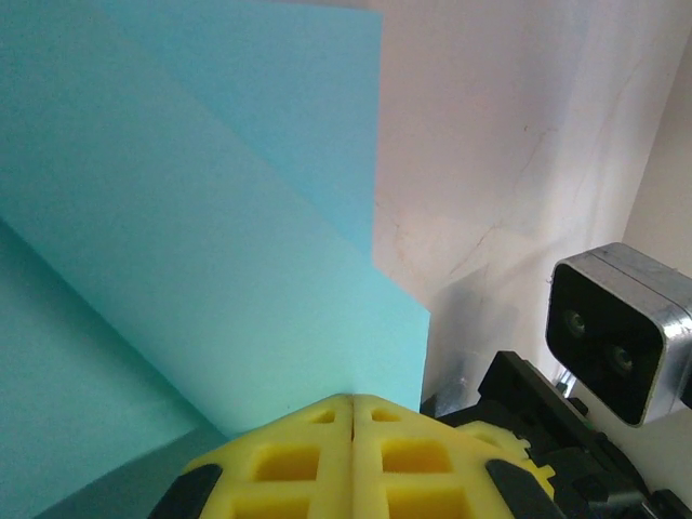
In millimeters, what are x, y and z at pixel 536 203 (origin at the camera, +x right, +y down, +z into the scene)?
(93, -27, 208)

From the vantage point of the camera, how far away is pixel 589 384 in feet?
0.46

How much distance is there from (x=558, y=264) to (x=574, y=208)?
6.49 inches

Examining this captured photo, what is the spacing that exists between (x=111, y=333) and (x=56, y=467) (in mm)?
21

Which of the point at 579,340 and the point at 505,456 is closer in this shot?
the point at 505,456

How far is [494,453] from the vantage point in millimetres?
67

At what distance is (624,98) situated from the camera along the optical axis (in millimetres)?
294

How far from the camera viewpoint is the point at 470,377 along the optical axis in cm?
21.0

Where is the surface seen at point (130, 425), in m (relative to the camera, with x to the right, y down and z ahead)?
(-0.038, 0.029, 0.073)

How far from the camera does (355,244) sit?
102mm

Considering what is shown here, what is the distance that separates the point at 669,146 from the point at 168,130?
64.4cm

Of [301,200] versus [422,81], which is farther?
[422,81]

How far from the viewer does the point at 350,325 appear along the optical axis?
4.07 inches

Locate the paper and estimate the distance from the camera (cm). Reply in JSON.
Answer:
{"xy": [196, 216], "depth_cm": 7.0}

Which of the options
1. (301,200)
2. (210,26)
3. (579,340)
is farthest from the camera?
(579,340)

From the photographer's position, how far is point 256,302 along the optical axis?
0.08 meters

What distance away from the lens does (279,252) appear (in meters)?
0.08

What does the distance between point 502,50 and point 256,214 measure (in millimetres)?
103
